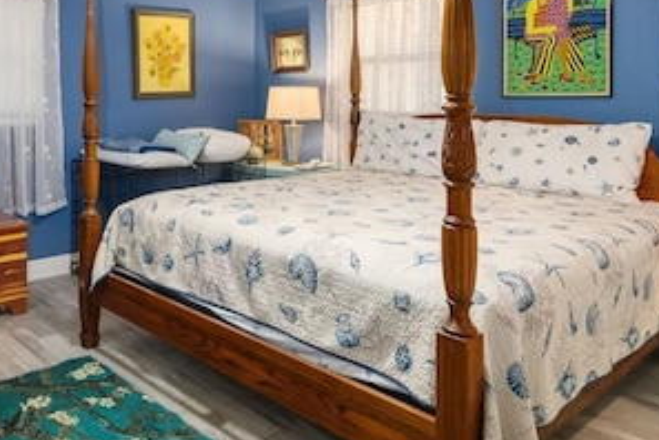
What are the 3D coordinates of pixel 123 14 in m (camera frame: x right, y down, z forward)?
(-1.57, -1.57, 4.30)

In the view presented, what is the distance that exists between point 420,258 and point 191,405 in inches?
47.7

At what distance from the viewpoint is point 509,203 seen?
3.17 m

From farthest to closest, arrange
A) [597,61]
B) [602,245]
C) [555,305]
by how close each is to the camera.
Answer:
[597,61]
[602,245]
[555,305]

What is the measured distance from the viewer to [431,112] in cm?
445

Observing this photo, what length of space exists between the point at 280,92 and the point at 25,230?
7.44 feet

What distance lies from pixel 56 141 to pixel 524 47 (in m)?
3.11

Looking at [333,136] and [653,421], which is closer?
[653,421]

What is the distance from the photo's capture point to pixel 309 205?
2.89m

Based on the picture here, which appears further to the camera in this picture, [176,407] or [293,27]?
[293,27]

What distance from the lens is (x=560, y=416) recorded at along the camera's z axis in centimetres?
225

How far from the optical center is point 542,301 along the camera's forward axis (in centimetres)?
207

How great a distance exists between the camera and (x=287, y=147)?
16.9 feet

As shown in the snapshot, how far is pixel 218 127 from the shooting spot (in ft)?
17.2

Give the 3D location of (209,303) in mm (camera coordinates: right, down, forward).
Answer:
(-504, 329, 2522)

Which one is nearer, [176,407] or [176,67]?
[176,407]

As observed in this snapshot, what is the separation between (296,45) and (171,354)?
303cm

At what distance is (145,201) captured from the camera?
2.91 metres

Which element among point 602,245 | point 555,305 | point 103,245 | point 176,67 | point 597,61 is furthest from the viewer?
point 176,67

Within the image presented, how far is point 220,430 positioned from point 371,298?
3.01ft

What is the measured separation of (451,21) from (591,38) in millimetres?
2519

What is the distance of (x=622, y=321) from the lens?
2612mm

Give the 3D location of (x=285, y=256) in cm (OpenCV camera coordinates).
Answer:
(-18, 12, 224)
